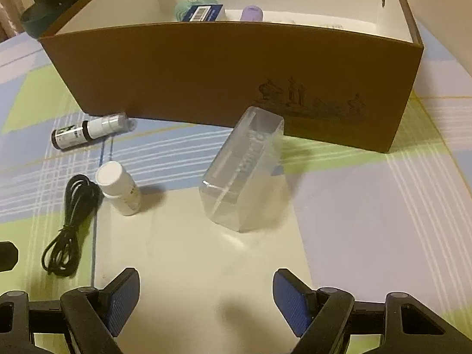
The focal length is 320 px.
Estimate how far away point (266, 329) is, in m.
0.208
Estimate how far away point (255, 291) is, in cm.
22.4
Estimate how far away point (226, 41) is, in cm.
21.4
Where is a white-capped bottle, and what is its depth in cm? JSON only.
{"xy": [112, 178], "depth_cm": 24.2}
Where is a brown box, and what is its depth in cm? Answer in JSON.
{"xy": [337, 63], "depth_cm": 19.9}
